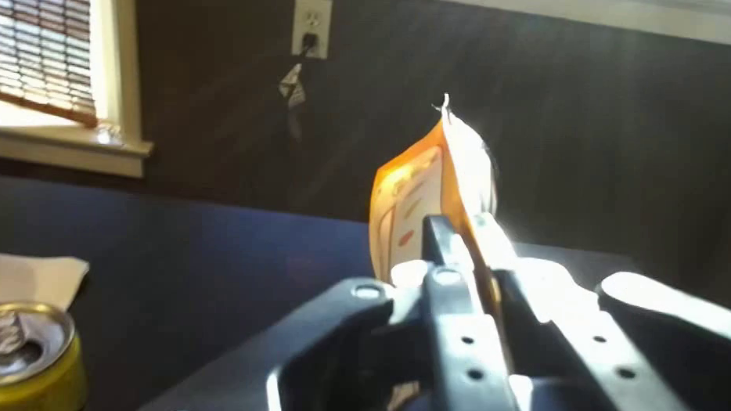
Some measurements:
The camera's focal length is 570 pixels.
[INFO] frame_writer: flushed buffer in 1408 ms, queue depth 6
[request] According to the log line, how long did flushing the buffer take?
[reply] Flushing the buffer took 1408 ms.
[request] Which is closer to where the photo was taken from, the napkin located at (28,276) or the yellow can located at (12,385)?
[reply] the yellow can
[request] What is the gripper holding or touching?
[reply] An orange and white packet
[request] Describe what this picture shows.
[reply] A robot gripper holds an orange and white packet over a dark table, with a yellow can at the left and a window and a power outlet in the background.
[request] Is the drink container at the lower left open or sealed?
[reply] Open
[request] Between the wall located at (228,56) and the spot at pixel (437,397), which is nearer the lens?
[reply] the spot at pixel (437,397)
